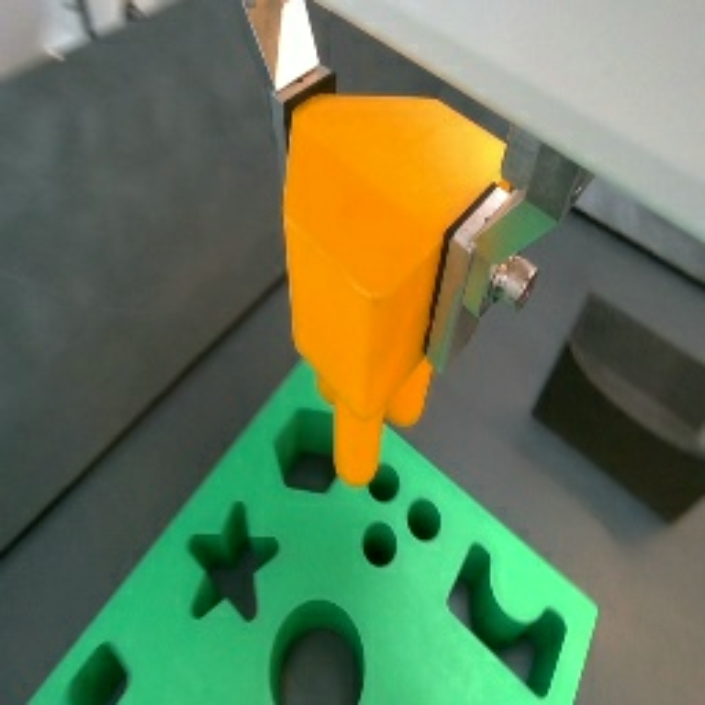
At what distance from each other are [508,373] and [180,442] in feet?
0.949

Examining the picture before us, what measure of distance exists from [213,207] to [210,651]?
0.912 ft

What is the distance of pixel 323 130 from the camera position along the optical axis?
5.13 inches

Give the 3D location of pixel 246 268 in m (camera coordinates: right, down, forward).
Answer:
(-0.094, -0.063, 0.413)

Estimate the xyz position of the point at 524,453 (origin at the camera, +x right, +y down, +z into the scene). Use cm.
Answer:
(14.9, 6.0, 35.5)

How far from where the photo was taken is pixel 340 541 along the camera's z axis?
0.875ft

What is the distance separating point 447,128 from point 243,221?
304mm

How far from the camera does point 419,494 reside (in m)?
0.283

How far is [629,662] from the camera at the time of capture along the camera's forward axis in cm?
28.2

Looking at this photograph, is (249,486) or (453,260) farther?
(249,486)

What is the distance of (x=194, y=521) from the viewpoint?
0.271 m

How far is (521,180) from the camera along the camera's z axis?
96 millimetres

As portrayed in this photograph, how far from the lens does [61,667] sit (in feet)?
0.755

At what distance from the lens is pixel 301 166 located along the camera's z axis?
126mm

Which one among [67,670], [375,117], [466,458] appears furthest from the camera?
[466,458]

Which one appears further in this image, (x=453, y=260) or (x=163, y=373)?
(x=163, y=373)

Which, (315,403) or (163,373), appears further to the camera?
(163,373)

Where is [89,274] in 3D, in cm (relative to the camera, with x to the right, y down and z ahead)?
(-19.8, -4.8, 33.3)

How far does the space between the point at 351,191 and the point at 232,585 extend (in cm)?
24.6

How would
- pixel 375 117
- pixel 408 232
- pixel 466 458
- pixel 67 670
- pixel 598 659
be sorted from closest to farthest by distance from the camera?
pixel 408 232 < pixel 375 117 < pixel 67 670 < pixel 598 659 < pixel 466 458

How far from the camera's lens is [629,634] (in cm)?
29.0

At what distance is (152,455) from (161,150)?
0.194 metres

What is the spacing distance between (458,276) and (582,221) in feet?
1.528
